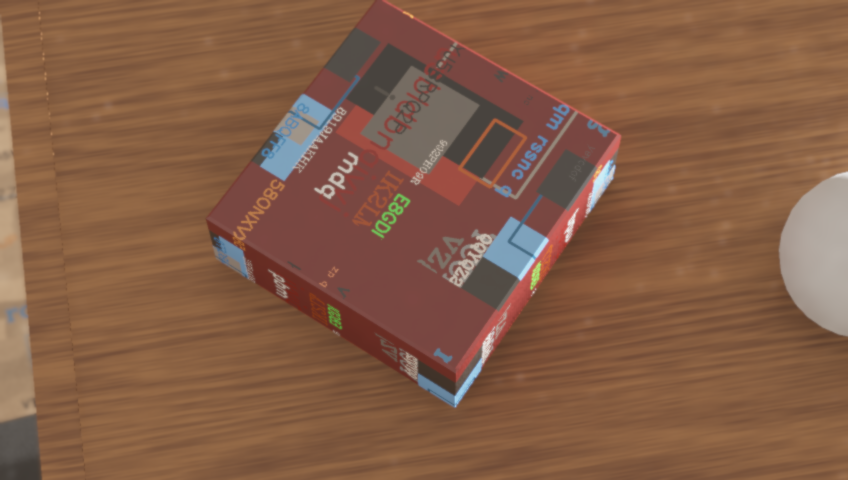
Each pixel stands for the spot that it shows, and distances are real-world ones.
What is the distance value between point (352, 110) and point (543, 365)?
0.273 ft

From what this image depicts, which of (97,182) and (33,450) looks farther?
(33,450)

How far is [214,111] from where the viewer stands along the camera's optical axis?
1.703ft

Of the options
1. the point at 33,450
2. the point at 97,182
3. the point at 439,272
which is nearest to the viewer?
the point at 439,272

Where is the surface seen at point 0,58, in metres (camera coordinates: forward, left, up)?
(2.083, 0.472, 0.202)

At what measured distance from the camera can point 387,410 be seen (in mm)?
483

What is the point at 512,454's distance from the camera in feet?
1.570

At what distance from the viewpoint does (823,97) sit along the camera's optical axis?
520mm

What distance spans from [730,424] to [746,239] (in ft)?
0.173

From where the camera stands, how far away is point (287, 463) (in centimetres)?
47.8

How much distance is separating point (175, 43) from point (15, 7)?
48 mm

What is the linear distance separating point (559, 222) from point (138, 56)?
134mm

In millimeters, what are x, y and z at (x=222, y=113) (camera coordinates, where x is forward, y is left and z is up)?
(519, 56, 35)

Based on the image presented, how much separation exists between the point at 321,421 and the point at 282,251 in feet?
0.151

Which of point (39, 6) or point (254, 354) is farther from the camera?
point (39, 6)

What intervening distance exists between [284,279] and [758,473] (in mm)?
131

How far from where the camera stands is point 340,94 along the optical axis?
0.490 m

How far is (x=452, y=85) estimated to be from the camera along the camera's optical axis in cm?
49.1

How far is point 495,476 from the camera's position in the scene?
476 mm

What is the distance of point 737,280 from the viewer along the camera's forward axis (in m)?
0.498

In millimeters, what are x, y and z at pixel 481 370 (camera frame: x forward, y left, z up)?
(488, -15, -34)

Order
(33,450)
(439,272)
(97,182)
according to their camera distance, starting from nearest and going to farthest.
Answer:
1. (439,272)
2. (97,182)
3. (33,450)

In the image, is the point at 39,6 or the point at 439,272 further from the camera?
the point at 39,6
